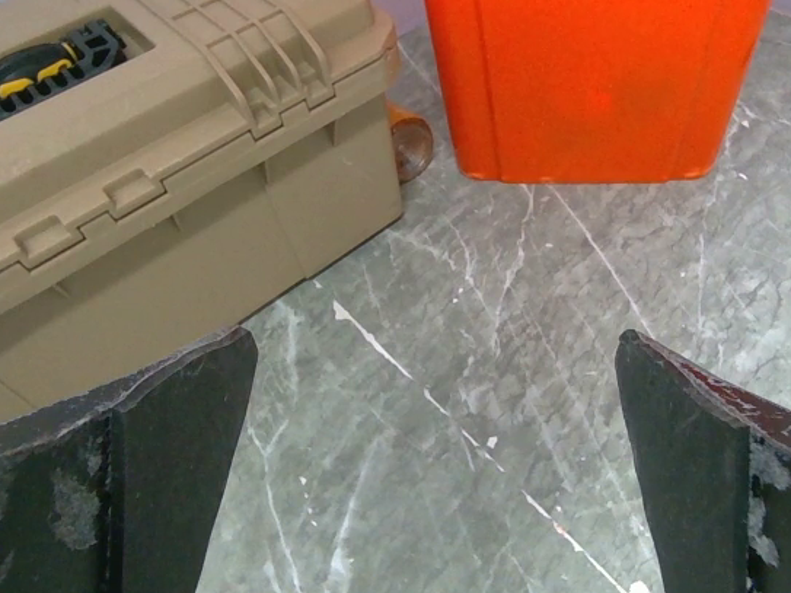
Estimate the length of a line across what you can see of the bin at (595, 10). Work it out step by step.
Real size ≈ 23.4 cm
Edge pixels: (434, 47), (753, 47)
Size in the image = 753 - 434 = 319 px
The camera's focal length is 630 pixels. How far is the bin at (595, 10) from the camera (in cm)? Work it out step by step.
Depth = focal length × real size / size in the image = 630 × 23.4 / 319 = 46.2 cm
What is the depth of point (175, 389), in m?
0.108
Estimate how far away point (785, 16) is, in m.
0.702
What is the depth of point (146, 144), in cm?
35.1
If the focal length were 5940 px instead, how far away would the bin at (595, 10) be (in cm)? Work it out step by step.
Depth = focal length × real size / size in the image = 5940 × 23.4 / 319 = 435.7 cm
